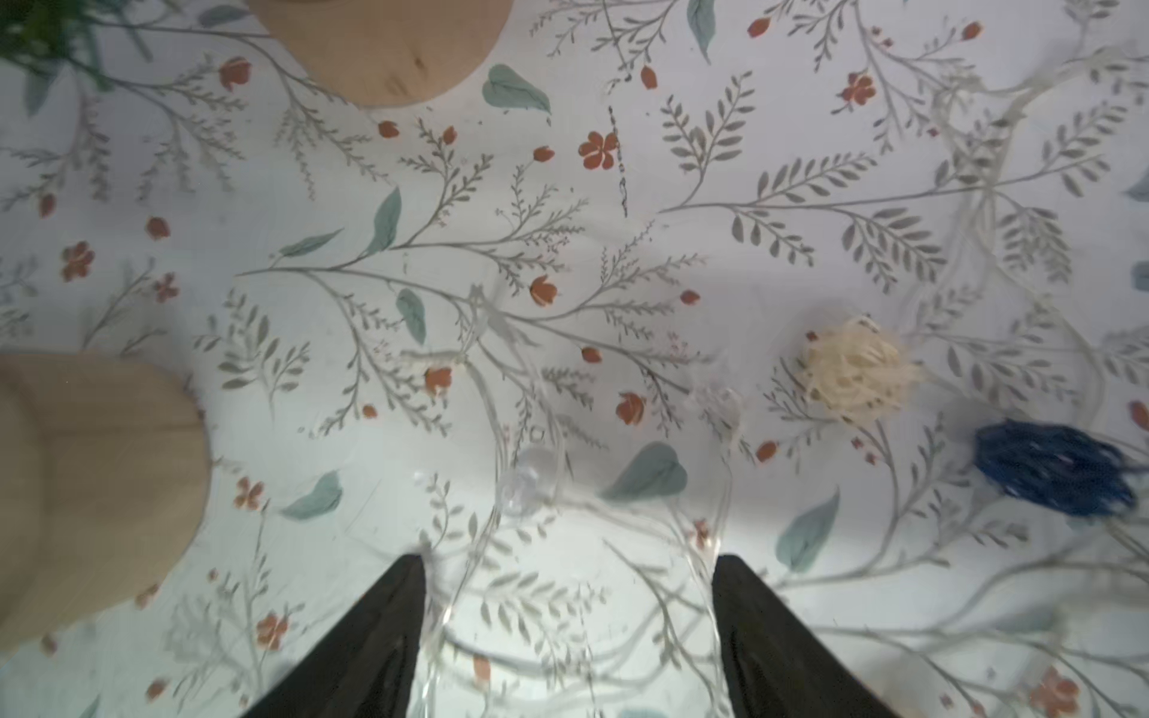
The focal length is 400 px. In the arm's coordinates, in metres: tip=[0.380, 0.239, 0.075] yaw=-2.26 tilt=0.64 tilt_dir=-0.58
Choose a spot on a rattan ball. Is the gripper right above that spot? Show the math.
Rattan ball: pixel (859, 367)
Spot straight below the gripper: (584, 522)
Error right in the picture ≈ 0.095 m
Error up in the picture ≈ 0.053 m
Picture right, in the arm's axes = (cos(yaw), sin(yaw)) = (cos(-2.26), sin(-2.26)) = (-0.636, -0.772)
Picture up, in the arm's axes = (-sin(yaw), cos(yaw)) = (0.772, -0.636)
Move = error right * picture right + error up * picture up = 0.095 * (-0.636, -0.772) + 0.053 * (0.772, -0.636) = (-0.020, -0.107) m
Target = tip + move = (0.380, 0.239) + (-0.020, -0.107) = (0.360, 0.132) m
Length of the move = sqrt((-0.020)^2 + (-0.107)^2) = 0.109 m
Lined up (within 0.02 m)? 0.109 >= 0.02, so no
